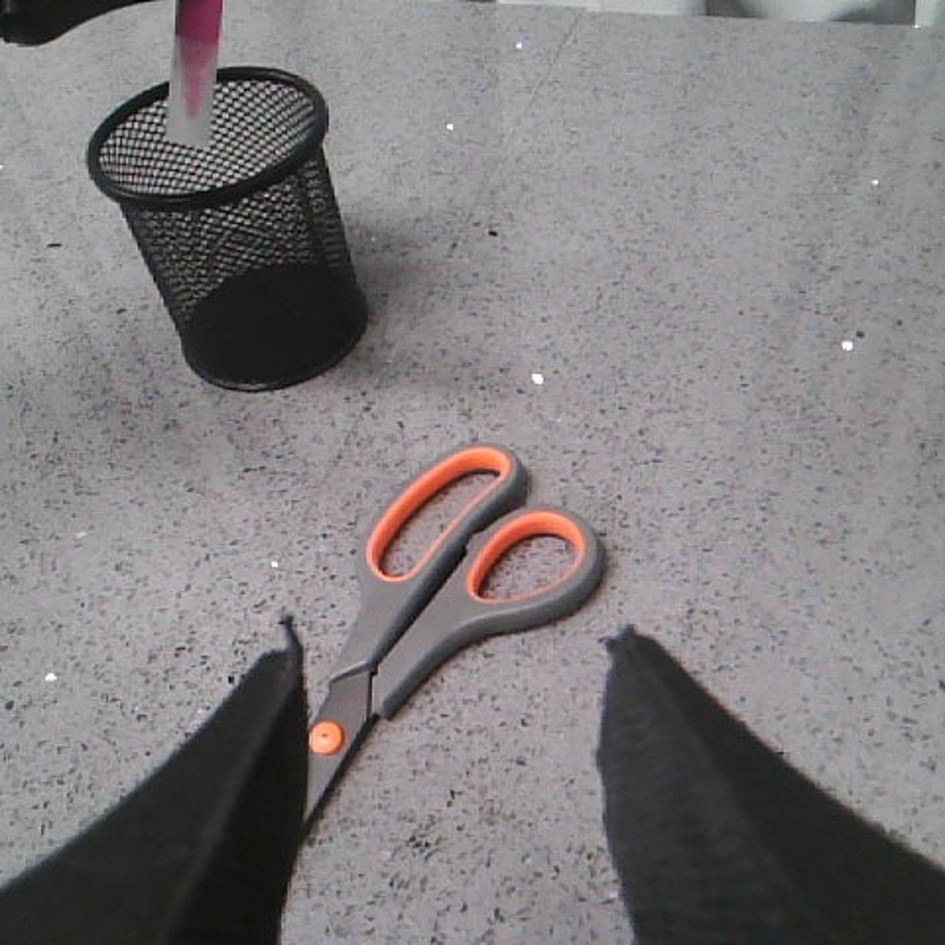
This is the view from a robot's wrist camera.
If the gripper moves 5 inches in the direction it points, is it still short of the scissors, or not? Return a boolean.
True

